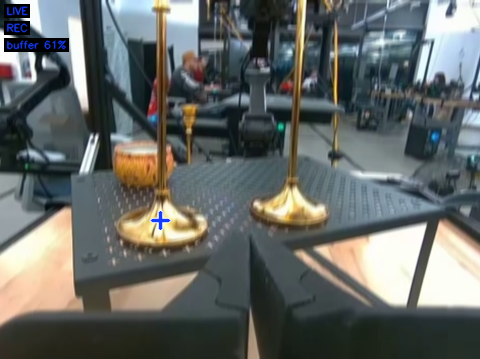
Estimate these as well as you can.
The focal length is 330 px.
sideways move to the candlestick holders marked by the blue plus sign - 50 millimeters to the left
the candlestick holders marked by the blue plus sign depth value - 231 millimeters
